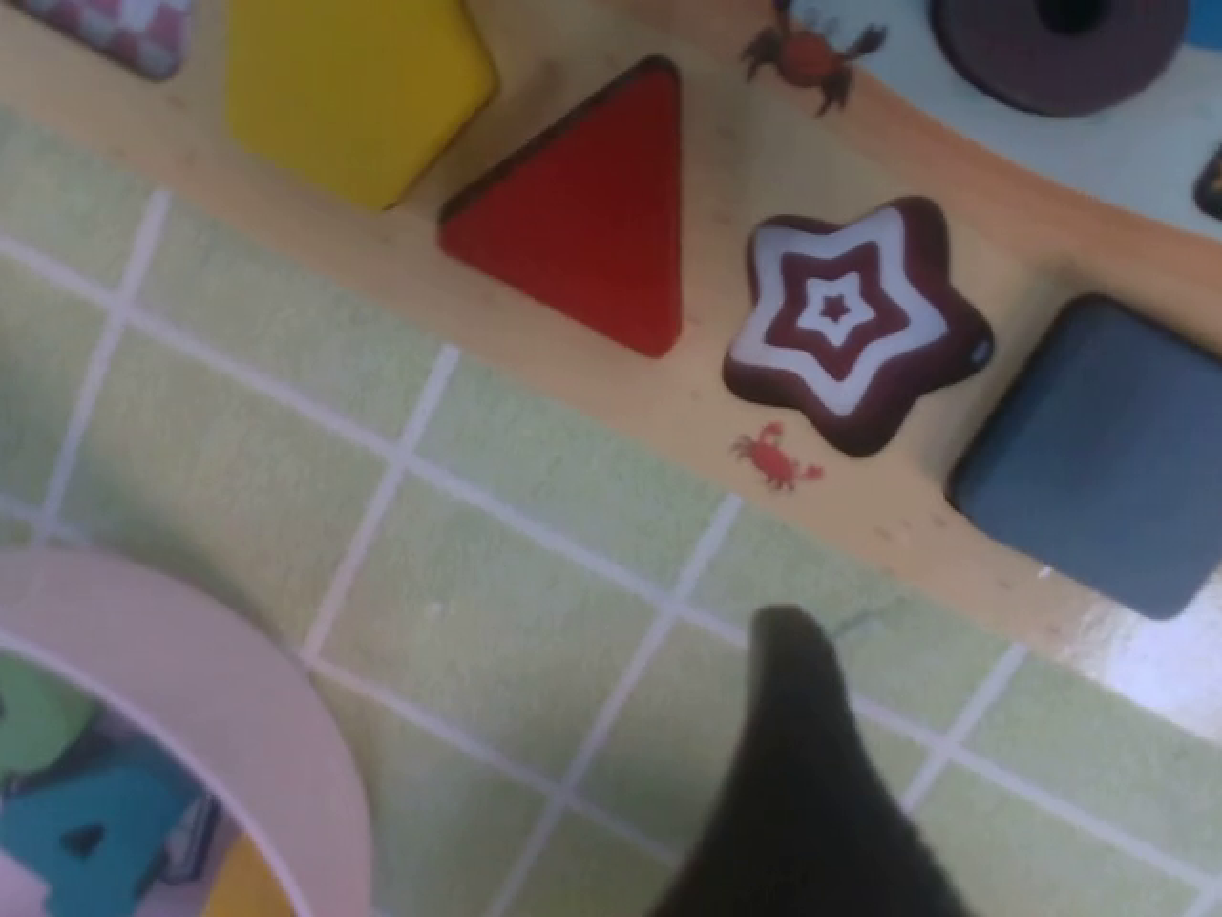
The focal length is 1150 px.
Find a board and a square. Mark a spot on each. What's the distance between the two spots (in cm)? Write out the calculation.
Board: pixel (726, 153), depth ≈ 16.2 cm
Square: pixel (1108, 459), depth ≈ 15.8 cm
Offset in the image plane ≈ 6.7 cm
Depth offset = 16.2 - 15.8 = 0.4 cm
Distance = √(offset in the image plane² + depth offset²) = √(6.7² + 0.4²) = 6.7 cm
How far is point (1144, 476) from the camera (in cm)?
15.8
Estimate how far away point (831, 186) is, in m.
0.161
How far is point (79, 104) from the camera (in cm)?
17.8
